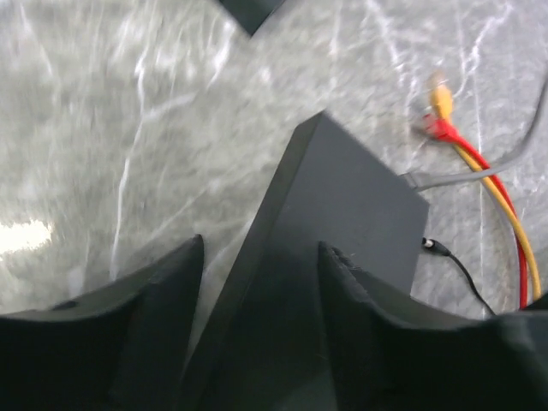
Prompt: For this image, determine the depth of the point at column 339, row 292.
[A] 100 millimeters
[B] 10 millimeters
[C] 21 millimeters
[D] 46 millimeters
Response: A

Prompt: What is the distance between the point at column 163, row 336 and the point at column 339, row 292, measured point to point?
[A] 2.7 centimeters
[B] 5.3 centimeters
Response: B

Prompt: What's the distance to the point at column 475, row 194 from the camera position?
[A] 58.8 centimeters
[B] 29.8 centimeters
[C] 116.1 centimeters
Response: B

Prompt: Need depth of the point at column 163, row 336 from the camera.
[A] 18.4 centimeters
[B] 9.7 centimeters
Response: B

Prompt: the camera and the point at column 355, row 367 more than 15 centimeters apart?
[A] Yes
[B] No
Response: B

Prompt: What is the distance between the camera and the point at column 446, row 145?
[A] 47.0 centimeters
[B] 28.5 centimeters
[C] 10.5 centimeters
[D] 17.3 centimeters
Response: B

